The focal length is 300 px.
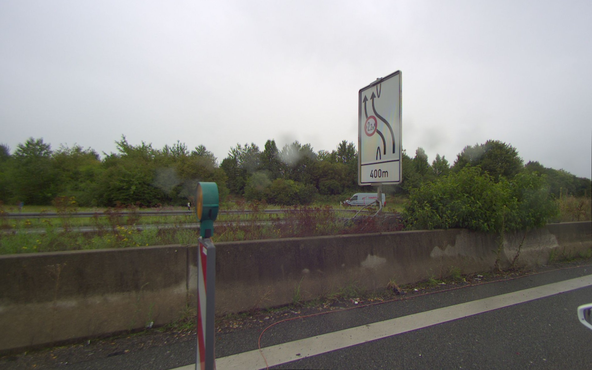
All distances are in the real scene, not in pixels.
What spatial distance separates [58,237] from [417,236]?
5142 mm

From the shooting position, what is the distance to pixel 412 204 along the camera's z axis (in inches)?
226

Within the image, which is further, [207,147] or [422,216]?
[207,147]

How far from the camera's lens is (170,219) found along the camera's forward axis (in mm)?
19584

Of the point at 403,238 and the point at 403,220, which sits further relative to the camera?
the point at 403,220

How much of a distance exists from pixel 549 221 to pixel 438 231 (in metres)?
3.67

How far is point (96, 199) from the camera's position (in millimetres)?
30721

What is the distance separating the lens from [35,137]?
34709mm

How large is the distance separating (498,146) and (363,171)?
6610 cm

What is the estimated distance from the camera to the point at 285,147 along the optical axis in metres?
63.2

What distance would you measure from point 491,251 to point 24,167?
41.9 metres

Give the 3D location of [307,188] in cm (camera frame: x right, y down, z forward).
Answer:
(123, 20, 4039)

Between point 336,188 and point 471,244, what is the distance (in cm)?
5417

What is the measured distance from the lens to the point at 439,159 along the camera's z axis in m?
67.0

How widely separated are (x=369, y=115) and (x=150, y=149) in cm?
3825

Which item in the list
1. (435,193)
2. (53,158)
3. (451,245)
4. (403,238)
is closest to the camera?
(403,238)

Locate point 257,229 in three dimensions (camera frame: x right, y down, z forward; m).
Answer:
(-0.63, 0.63, 4.64)

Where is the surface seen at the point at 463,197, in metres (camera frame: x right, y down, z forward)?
(3.04, 0.18, 5.57)

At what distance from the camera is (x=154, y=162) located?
32.3 m

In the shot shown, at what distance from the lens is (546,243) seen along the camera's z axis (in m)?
6.86

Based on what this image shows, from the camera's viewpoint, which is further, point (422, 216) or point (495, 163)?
point (495, 163)

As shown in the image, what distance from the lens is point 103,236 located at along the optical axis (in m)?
4.43

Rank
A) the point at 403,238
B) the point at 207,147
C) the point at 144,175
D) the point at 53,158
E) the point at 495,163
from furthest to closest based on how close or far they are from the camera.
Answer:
1. the point at 207,147
2. the point at 495,163
3. the point at 53,158
4. the point at 144,175
5. the point at 403,238
